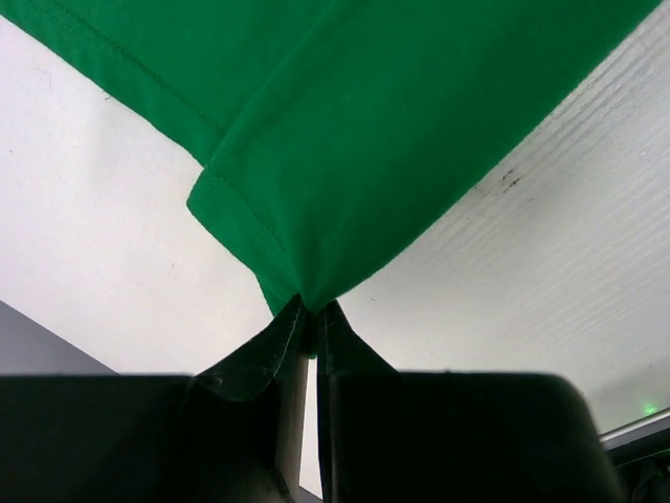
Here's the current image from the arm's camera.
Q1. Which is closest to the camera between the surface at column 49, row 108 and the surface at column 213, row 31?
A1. The surface at column 213, row 31.

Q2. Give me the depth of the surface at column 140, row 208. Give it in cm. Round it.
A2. About 21 centimeters.

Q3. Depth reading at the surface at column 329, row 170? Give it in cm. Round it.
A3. About 16 centimeters.

